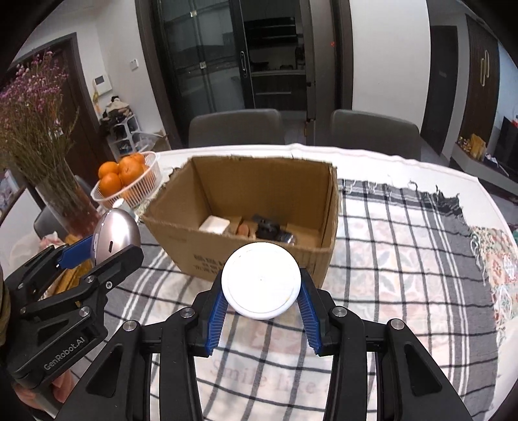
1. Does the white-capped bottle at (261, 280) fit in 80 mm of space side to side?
Yes.
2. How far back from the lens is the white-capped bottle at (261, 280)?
9.3 cm.
